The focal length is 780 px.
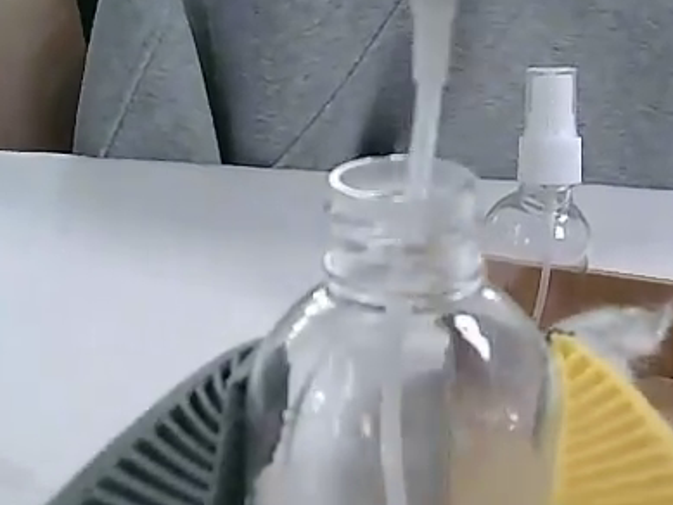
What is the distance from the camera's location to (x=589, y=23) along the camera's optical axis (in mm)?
444

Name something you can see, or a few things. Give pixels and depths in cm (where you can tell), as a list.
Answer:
- open bottle [405,291]: 10.3 cm
- dip tube [428,51]

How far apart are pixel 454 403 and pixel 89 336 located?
0.29 meters

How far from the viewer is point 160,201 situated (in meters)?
0.46

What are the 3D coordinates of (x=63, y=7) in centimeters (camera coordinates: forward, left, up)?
(143.5, 50.3, 45.1)

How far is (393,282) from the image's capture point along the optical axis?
103 millimetres

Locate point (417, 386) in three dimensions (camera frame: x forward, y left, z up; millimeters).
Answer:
(100, -10, -17)

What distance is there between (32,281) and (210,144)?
0.16 m

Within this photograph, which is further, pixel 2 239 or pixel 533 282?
pixel 2 239

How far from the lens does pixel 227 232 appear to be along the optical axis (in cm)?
43.3

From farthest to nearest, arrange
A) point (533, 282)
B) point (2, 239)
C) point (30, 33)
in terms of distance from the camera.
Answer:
point (30, 33)
point (2, 239)
point (533, 282)

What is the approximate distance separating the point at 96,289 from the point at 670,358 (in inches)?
10.85

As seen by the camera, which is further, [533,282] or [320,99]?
[320,99]

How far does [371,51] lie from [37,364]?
0.840 feet

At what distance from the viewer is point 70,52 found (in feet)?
4.88

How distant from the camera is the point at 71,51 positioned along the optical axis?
4.903 feet

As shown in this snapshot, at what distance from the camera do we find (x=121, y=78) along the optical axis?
49.4 centimetres

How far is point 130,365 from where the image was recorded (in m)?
0.35
